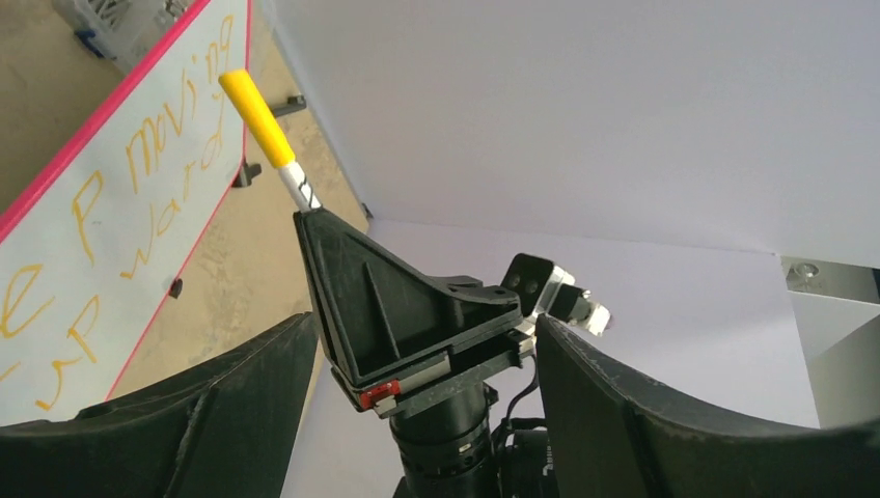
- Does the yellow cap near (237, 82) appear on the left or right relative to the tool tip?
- My answer: left.
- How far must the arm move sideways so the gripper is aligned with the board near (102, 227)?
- It's 224 millimetres to the left.
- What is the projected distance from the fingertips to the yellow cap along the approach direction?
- Looks like 87 millimetres.
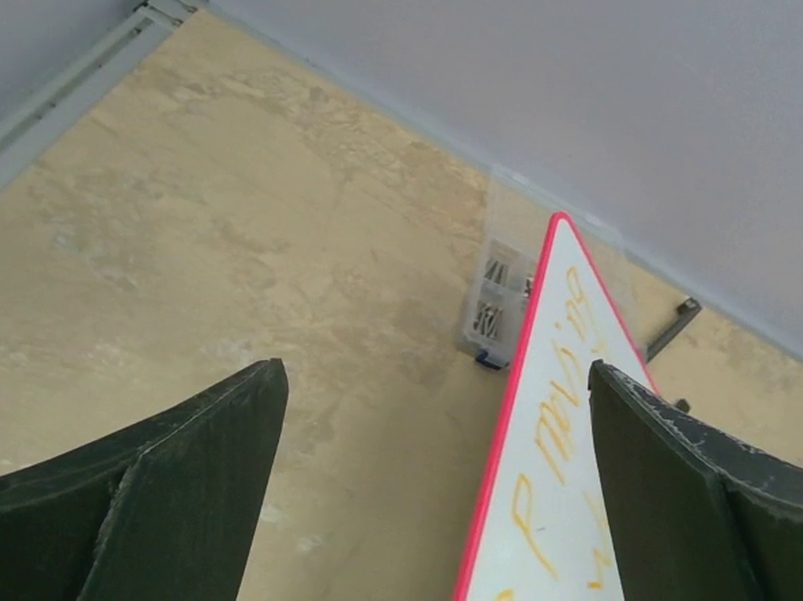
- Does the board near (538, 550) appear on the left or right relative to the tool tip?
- My answer: right.
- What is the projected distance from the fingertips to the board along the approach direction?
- Looks like 29 millimetres.
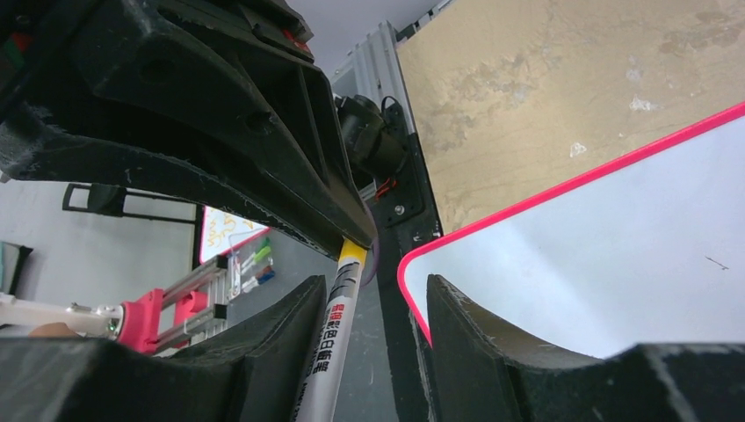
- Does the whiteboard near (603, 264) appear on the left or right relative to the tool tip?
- My answer: right.
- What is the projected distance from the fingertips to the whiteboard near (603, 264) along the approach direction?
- Looks like 47 millimetres.
